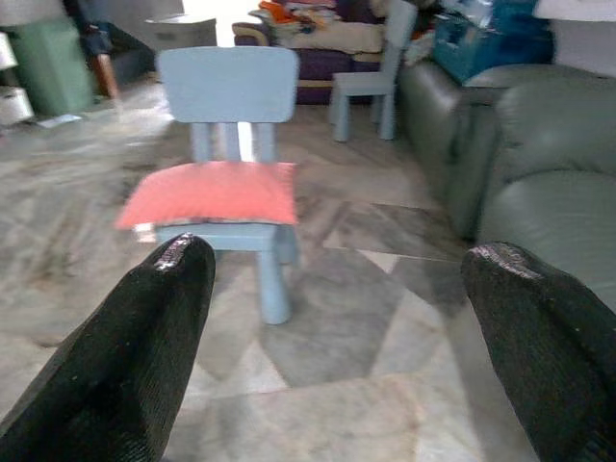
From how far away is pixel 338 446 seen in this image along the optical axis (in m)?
0.78

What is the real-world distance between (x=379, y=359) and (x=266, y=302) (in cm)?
30.5

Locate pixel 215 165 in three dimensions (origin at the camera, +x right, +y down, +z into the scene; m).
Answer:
(-0.241, -0.158, 1.011)

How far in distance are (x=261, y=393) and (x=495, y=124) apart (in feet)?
2.69

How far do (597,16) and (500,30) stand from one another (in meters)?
0.23

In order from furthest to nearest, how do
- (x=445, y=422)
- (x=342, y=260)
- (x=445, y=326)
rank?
(x=342, y=260) > (x=445, y=326) > (x=445, y=422)

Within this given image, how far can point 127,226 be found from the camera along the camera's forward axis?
2.903 feet

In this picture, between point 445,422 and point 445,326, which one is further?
point 445,326

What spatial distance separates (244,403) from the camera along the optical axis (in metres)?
0.85

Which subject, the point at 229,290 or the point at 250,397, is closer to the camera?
the point at 250,397

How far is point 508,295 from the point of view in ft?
0.27

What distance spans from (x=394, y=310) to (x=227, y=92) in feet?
2.33

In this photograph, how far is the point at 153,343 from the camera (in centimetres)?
6.4

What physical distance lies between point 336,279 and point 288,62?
60.6 cm

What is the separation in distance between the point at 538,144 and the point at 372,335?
0.57 m

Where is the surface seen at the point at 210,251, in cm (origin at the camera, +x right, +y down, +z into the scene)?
(-2.6, 0.7, 10.4)

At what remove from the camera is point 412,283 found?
1.13 metres

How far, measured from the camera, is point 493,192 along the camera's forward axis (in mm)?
912

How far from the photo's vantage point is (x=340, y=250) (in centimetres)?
126.8

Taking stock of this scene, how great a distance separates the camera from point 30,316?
1.07m

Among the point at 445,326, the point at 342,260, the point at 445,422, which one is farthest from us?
the point at 342,260

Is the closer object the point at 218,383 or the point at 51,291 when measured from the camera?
the point at 218,383

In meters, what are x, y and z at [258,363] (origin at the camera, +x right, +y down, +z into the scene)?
(-0.119, 0.324, 0.931)
